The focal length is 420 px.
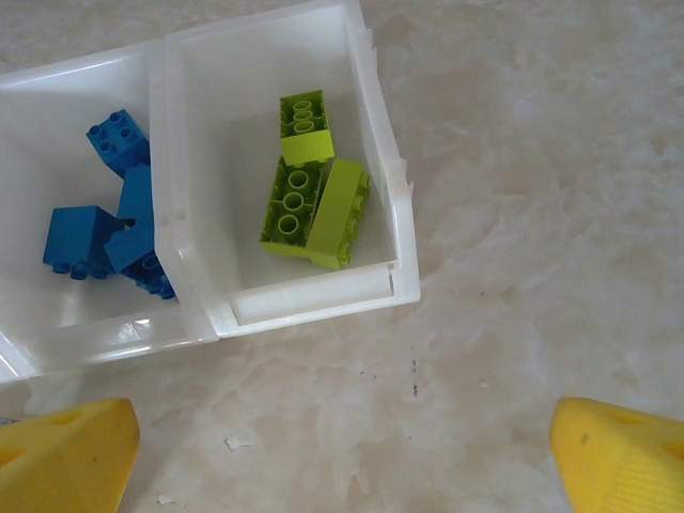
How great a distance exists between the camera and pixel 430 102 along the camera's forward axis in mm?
312

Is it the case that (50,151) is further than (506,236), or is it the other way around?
(50,151)

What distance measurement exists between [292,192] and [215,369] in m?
0.12

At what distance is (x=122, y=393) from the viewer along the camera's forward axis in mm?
272

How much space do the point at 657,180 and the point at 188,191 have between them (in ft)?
0.96

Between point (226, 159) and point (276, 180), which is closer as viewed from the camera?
point (276, 180)

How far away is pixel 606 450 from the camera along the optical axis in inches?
3.00

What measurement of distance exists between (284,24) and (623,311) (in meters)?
0.27

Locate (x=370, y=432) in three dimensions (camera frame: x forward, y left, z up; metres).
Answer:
(0.248, -0.017, -0.101)

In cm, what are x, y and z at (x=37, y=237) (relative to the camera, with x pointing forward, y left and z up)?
(27.0, 19.7, 1.5)

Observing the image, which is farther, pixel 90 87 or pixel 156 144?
pixel 90 87

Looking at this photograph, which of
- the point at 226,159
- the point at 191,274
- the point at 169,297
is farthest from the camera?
the point at 226,159

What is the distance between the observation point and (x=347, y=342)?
0.27 meters

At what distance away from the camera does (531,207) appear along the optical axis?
0.28 m

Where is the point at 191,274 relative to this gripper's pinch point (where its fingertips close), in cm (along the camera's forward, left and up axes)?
(12.5, 7.9, 2.9)

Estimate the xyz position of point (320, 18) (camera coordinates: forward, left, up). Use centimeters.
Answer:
(25.2, 1.3, 14.6)

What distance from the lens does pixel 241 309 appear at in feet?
0.77

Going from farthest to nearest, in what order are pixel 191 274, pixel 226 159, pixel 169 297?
pixel 226 159 > pixel 169 297 > pixel 191 274

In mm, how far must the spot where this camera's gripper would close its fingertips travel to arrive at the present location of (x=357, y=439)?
170

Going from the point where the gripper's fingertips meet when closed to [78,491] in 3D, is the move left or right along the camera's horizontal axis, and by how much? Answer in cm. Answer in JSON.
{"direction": "left", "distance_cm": 4.8}

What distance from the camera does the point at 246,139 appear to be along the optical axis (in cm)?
31.6

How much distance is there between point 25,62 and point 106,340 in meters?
0.30

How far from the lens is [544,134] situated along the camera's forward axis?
0.29 m

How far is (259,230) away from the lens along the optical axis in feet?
0.96

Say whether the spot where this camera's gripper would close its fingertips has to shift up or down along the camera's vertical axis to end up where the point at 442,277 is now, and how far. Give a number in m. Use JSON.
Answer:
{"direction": "up", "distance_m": 0.025}

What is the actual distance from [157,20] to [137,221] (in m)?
0.24

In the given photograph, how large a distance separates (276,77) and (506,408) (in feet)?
0.85
